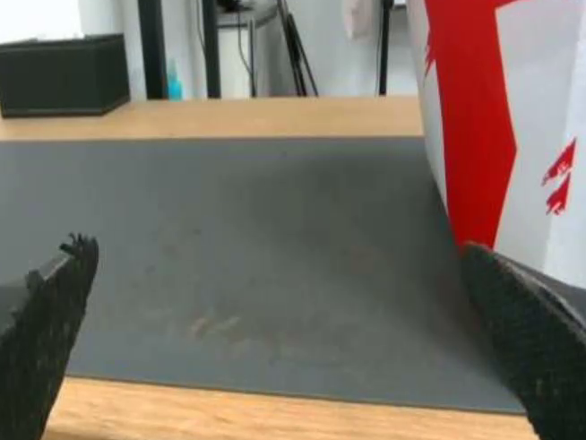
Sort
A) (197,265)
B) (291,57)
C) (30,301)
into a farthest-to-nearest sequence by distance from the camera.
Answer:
(291,57) → (197,265) → (30,301)

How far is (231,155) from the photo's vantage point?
53.3 cm

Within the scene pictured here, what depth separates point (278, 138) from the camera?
58.8 cm

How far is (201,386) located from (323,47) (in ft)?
9.38

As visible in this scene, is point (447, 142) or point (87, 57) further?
point (87, 57)

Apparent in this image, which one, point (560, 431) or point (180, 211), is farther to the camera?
point (180, 211)

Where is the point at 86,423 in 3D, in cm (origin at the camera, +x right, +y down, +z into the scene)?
(-10.2, 7.5, 20.3)

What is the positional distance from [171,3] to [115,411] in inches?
51.37

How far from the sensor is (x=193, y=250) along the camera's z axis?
1.107ft

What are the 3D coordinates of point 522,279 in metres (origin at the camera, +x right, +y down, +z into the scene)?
(0.052, 0.010, 0.106)

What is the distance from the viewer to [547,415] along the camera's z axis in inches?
3.85

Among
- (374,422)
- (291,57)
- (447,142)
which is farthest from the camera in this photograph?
(291,57)

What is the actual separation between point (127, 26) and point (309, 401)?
0.98 metres

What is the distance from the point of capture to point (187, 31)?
4.895 ft

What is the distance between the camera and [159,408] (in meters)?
0.21

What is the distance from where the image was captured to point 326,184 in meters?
0.45

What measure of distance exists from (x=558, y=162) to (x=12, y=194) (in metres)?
0.47

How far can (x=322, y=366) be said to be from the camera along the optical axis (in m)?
0.24

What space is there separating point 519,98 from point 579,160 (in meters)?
0.03

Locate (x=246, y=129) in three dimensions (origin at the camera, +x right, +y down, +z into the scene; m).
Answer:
(-0.069, -0.098, 0.632)

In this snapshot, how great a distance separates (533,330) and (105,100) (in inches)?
30.70

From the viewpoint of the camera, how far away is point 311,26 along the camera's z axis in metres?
2.90
